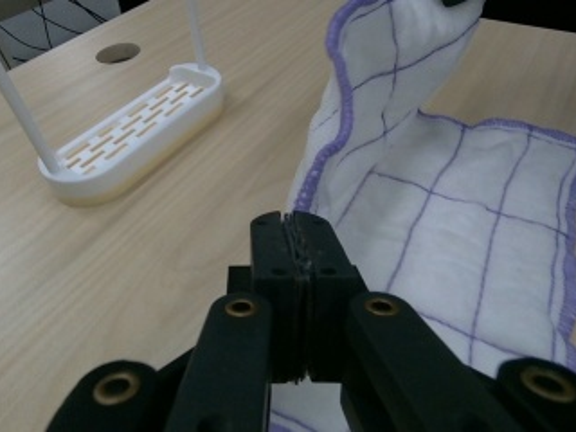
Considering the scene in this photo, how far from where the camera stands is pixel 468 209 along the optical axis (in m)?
0.260

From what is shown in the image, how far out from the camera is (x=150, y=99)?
1.082 ft

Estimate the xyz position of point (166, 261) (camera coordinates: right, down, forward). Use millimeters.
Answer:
(-74, 28, 231)

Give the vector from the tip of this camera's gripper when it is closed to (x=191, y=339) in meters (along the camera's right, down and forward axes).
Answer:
(-0.050, 0.057, 0.086)

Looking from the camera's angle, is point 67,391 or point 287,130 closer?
point 67,391

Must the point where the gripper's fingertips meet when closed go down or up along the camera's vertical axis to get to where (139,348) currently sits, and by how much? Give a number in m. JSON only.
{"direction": "down", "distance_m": 0.061}

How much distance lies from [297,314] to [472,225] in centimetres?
20.4

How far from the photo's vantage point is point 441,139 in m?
0.306

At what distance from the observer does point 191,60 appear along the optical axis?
402mm

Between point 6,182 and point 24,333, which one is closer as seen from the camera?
point 24,333

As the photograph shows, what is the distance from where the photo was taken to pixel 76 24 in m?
1.894

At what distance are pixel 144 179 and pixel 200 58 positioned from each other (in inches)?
4.73

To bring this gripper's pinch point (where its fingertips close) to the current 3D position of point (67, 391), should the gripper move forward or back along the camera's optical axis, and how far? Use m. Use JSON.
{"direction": "forward", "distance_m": 0.066}

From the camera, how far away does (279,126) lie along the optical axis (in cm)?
32.1

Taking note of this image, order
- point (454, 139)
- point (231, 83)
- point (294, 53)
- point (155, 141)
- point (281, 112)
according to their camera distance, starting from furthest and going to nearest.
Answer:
1. point (294, 53)
2. point (231, 83)
3. point (281, 112)
4. point (454, 139)
5. point (155, 141)

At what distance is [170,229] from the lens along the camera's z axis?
24.8cm

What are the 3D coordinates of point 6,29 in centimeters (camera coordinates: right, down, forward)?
(-136.0, -90.1, 176.4)

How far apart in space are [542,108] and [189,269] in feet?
1.006

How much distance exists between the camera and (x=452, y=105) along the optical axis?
0.337m

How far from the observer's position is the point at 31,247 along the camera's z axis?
238 millimetres

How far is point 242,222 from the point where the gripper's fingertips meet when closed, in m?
0.142

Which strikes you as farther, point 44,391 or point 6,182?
point 6,182

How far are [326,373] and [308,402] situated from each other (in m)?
0.113

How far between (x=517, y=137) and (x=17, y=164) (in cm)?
38.5

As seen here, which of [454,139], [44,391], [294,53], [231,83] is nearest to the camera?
[44,391]

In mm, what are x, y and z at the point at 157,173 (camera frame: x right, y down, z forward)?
(-97, -31, 284)

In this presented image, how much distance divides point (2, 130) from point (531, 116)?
0.446 m
